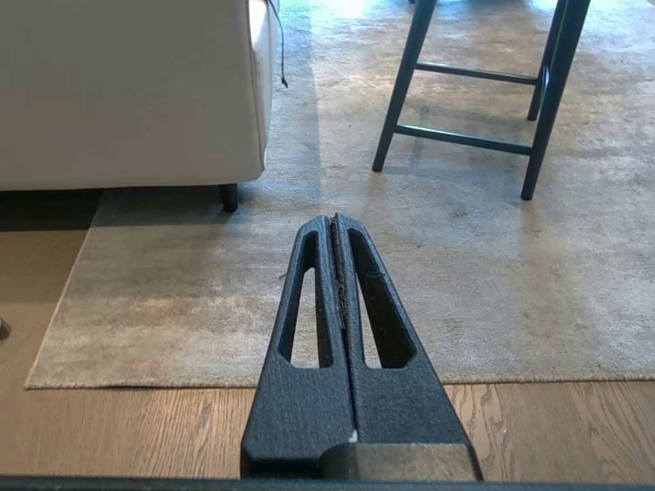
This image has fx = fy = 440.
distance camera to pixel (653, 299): 92.5cm
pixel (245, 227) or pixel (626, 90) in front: pixel (245, 227)
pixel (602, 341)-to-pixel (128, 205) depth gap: 20.2cm
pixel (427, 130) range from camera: 106.8cm
